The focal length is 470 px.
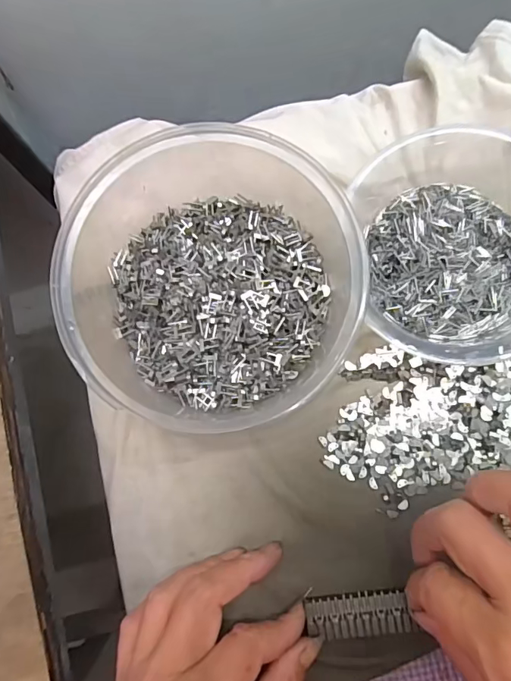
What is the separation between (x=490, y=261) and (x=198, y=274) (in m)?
0.159

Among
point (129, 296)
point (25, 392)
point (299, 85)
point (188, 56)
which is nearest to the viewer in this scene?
point (129, 296)

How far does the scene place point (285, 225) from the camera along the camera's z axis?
9.76 inches

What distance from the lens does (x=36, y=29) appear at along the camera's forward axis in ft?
1.102

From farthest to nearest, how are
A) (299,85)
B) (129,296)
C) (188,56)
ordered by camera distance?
(299,85) > (188,56) > (129,296)

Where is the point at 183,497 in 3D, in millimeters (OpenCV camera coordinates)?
(-40, 87, 258)

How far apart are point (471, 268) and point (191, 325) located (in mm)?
156

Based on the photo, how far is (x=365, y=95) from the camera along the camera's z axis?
304 mm

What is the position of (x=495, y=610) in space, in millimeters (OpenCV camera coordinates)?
(87, 98, 170)

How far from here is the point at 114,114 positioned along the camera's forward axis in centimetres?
41.4

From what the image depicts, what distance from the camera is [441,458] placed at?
0.251m

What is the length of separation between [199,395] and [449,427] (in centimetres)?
13.6

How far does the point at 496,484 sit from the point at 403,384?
8.5 centimetres

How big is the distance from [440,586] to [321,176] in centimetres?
18.2

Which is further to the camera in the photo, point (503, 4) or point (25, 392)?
point (503, 4)

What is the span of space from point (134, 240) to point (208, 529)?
0.161 meters

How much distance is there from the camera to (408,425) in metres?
0.255

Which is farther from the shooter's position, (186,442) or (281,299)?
(186,442)

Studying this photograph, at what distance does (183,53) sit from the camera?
0.422 m

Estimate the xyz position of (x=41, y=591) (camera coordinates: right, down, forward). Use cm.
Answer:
(-10.8, 12.7, 23.6)

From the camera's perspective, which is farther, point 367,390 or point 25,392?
point 25,392

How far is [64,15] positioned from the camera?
0.345m

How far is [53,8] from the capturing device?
0.336 m
